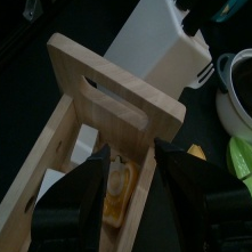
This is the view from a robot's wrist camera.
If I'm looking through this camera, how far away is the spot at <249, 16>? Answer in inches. I'd estimate 15.6 in.
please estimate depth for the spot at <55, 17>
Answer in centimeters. It's about 34.4 cm away.
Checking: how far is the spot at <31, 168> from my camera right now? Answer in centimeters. It's roughly 18.8 cm from the lens.
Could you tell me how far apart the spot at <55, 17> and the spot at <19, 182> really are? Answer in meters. I'd say 0.261 m.
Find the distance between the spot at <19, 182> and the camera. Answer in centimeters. The spot at <19, 182> sits about 18.2 cm away.
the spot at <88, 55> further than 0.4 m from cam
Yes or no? no
